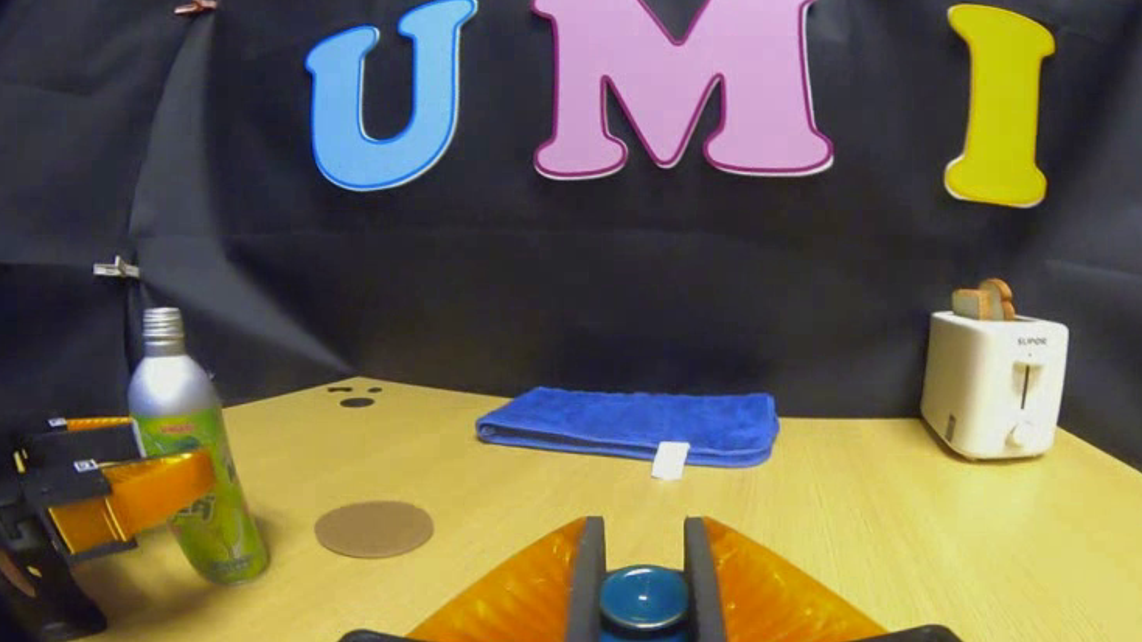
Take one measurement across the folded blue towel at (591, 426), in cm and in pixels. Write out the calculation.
Physical span ≈ 37.1 cm
Opposite edges: (477, 423), (777, 431)
Span in pixels = √((777 - 477)² + (431 - 423)²) = 300 px
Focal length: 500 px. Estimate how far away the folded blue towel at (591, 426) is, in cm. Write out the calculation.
Depth = focal length × physical span / span in pixels = 500 × 37.1 / 300 = 61.8 cm
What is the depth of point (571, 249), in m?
0.690
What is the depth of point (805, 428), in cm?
65.0
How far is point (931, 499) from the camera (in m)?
0.378
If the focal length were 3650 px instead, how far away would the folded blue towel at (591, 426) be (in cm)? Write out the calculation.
Depth = focal length × physical span / span in pixels = 3650 × 37.1 / 300 = 451.4 cm
